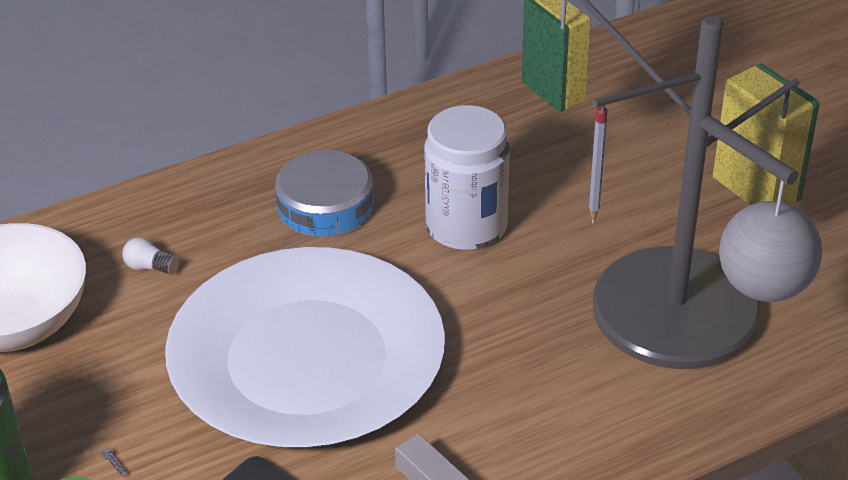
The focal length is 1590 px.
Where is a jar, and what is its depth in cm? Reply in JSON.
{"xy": [466, 177], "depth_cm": 130.6}
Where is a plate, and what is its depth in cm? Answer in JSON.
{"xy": [305, 347], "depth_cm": 127.8}
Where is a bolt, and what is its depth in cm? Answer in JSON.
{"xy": [114, 461], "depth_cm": 118.9}
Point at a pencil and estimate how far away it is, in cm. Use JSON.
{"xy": [597, 161], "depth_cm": 113.1}
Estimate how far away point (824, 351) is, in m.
1.272
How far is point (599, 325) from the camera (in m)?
1.289
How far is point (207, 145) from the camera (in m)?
2.776
